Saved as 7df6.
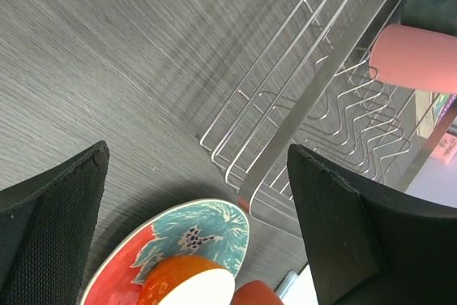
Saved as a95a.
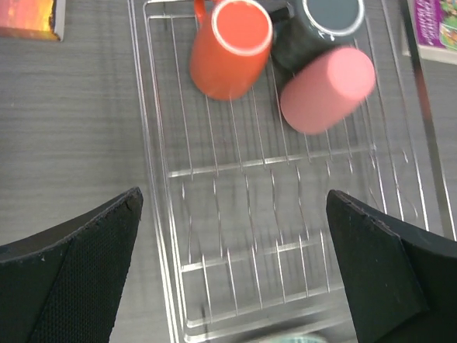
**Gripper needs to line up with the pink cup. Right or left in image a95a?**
Right.

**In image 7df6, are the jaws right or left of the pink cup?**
Left.

